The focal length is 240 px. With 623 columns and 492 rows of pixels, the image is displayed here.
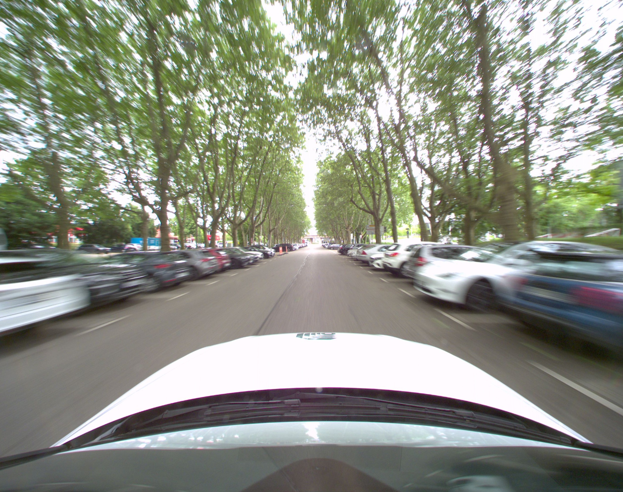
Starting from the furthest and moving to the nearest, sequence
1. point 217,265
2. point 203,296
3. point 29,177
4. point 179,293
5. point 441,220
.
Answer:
point 441,220 > point 29,177 > point 217,265 > point 179,293 > point 203,296

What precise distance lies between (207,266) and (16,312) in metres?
7.33

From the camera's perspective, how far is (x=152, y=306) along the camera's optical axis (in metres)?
6.05

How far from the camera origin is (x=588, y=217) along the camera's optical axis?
104ft

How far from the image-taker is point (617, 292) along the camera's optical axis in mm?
3027

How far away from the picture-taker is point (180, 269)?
29.2ft

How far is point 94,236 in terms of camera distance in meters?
40.8

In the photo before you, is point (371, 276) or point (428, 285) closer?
point (428, 285)

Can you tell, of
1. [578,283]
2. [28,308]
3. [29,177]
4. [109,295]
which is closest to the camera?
[578,283]

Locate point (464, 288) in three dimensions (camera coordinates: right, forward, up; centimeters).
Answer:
(341, 536, -92)

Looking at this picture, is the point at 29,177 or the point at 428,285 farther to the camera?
the point at 29,177

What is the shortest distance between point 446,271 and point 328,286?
12.3 feet

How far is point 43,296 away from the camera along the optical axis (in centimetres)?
396

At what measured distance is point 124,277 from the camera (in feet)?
20.3

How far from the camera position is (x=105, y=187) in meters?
23.1

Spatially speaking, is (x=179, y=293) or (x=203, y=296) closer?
(x=203, y=296)

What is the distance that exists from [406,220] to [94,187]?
188ft

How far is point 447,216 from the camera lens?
103 feet

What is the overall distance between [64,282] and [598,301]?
8250 mm

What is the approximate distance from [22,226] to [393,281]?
42988mm

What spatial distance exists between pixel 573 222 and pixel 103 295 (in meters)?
52.2

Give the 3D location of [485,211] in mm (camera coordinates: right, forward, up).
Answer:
(7808, 10710, 1520)

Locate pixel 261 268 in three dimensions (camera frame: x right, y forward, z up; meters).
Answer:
(-3.23, 15.47, -1.42)
